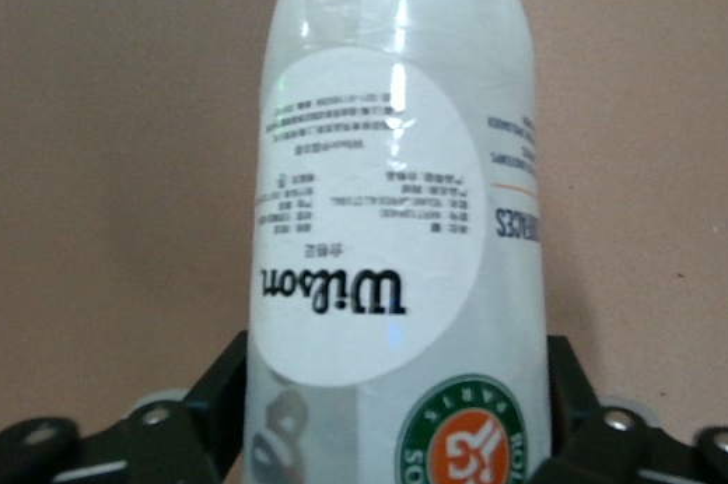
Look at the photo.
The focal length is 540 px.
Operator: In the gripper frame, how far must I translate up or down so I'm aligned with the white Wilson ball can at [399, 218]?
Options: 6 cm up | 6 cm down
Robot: 6 cm up
